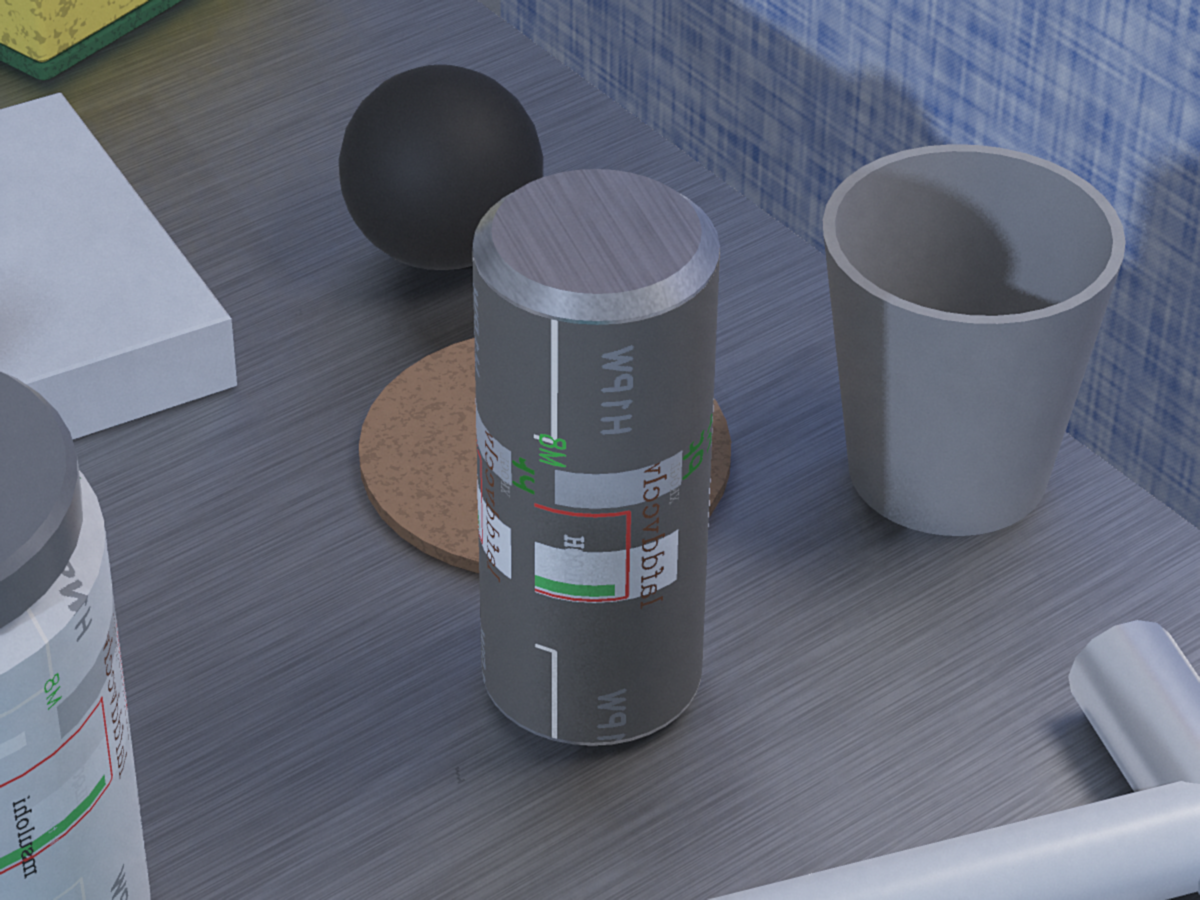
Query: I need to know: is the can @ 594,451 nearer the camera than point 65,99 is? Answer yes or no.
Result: yes
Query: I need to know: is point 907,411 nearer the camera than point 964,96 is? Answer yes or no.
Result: yes
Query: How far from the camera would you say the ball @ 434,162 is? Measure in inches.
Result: 33.1 inches
